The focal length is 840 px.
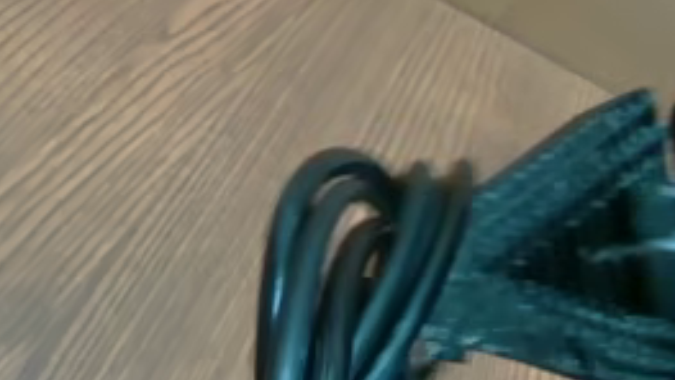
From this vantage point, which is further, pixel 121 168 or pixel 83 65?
pixel 83 65

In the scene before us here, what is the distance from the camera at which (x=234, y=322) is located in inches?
17.93

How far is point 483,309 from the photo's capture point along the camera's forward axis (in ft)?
0.467

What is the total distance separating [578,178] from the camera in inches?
6.21

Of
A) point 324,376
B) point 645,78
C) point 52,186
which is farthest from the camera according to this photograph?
point 645,78

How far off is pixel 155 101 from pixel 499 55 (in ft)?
1.161

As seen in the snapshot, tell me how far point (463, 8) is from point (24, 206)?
1.606ft

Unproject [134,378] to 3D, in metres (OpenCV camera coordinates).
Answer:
(-0.101, 0.094, 0.407)

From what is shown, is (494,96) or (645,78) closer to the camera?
(494,96)

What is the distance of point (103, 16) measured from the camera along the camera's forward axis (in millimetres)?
599

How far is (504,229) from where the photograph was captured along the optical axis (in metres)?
0.147

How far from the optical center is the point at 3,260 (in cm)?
42.5

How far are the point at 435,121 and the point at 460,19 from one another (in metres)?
0.175

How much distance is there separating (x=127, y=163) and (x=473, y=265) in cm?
39.7

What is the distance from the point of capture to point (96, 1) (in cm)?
60.7

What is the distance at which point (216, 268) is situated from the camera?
47.7 cm

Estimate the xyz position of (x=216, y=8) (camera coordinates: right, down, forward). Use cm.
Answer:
(-9.5, -14.1, 66.0)

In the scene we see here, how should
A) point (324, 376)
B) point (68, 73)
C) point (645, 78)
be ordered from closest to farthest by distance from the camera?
point (324, 376)
point (68, 73)
point (645, 78)

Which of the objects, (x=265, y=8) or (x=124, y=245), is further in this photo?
(x=265, y=8)

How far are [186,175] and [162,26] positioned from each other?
151 millimetres

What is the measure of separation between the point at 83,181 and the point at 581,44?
499 mm

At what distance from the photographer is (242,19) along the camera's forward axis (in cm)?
66.3

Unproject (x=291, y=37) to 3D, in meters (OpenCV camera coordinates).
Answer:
(-0.037, -0.120, 0.670)
